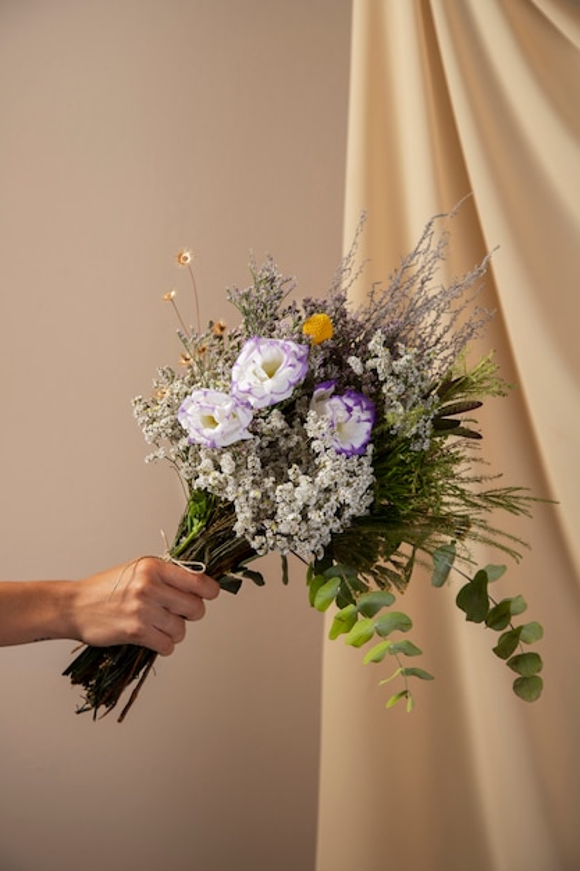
<question>Give me the range from the camera to the purple lisianthus flower at column 269, row 370. I need it in centimetres.</question>
<answer>96.3 cm</answer>
<question>Guess how far the bouquet at column 335, row 458 is from the lens. I need it in centimetres.</question>
<answer>95.5 cm</answer>
<question>The spot at column 540, row 272: more than 320 cm from the lens or not?</question>
<answer>no</answer>
<question>Work out how far the bouquet at column 335, row 458 is from the purple lisianthus flower at column 269, row 370. I need it in centimetres.</question>
<answer>7.7 cm</answer>
<question>whether the spot at column 249, row 370 is farther from the viewer than the spot at column 515, row 234</question>
<answer>no</answer>
